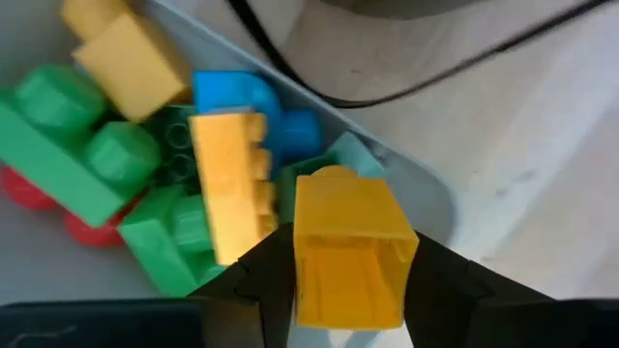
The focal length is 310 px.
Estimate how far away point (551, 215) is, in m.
0.21
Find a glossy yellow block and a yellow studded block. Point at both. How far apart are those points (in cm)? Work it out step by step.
Glossy yellow block: pixel (355, 237), depth ≈ 7.9 cm
Yellow studded block: pixel (89, 14), depth ≈ 12.7 cm
Gap across the image ≈ 13.1 cm
Depth gap = 12.7 - 7.9 = 4.8 cm
Total distance = sqrt(gap across the image^2 + depth gap^2) = sqrt(13.1^2 + 4.8^2) = 14.0 cm
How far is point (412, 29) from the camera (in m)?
0.17
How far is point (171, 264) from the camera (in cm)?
14.4
